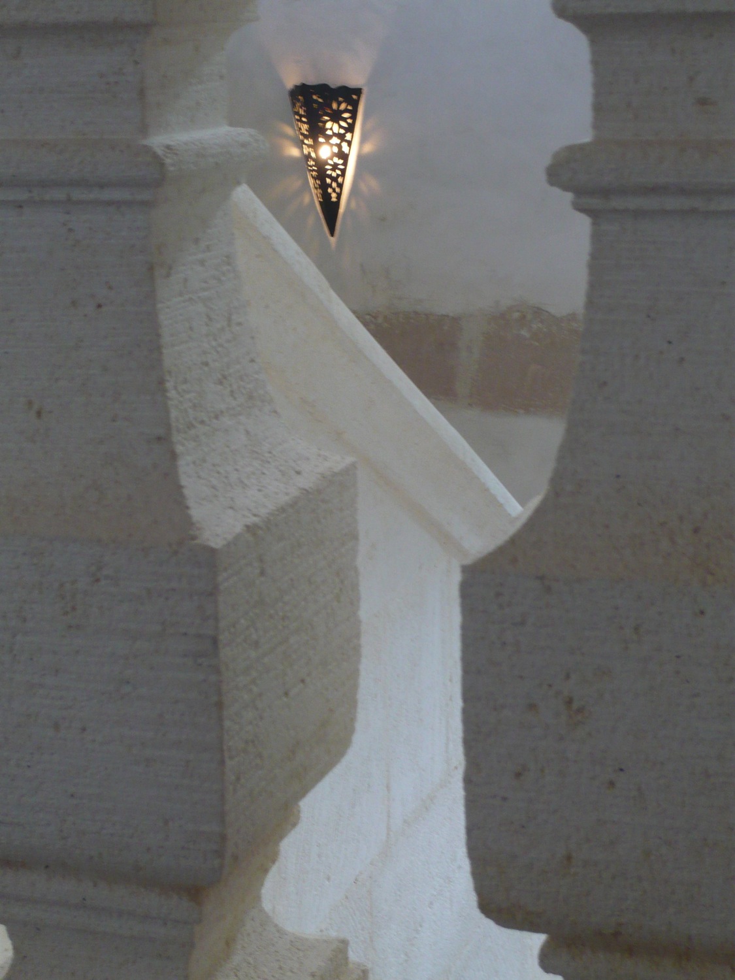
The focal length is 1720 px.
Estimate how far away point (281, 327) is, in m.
2.315
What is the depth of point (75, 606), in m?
1.753
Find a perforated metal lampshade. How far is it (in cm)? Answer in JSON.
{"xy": [325, 141], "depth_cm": 432.5}
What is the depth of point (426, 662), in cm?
270.4
